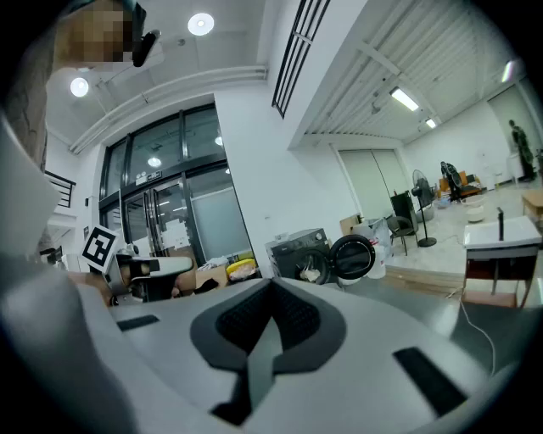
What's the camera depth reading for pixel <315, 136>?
roughly 2.41 meters
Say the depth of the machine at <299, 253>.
roughly 1.18 meters
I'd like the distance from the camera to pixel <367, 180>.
roughly 2.83 meters
